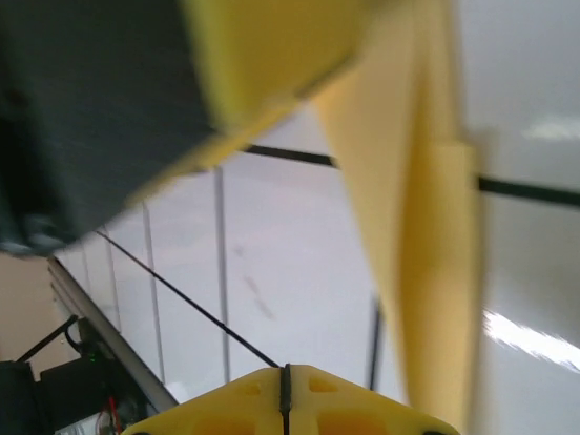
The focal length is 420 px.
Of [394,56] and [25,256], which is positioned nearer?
[25,256]

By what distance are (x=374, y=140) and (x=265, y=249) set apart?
3.02 inches

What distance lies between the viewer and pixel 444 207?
115 millimetres

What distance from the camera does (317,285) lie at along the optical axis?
16.2cm

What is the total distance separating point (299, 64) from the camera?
0.245 feet

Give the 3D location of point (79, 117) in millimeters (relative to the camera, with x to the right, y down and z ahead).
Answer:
(-36, -17, 71)

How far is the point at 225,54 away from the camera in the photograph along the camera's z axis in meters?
0.067

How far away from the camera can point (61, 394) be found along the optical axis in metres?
0.395

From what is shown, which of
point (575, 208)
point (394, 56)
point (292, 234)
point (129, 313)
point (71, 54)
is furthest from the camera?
point (129, 313)

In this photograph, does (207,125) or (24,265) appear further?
(24,265)

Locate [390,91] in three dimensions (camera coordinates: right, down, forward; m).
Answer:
(0.029, -0.036, 0.122)

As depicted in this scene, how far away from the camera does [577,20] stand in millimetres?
87

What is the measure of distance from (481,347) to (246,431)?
7.6cm

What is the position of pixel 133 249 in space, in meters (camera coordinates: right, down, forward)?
(-0.123, 0.025, 0.323)

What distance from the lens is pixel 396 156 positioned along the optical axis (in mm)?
124

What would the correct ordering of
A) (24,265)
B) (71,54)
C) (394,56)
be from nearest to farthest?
(71,54), (394,56), (24,265)

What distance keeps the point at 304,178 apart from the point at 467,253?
0.218ft

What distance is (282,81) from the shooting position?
0.073 m

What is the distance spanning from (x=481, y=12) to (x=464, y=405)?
0.345 ft

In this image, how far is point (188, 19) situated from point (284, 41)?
0.016 metres

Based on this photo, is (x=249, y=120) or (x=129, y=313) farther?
(x=129, y=313)

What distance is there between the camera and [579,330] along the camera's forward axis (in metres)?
0.095

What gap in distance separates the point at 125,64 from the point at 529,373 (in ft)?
0.377
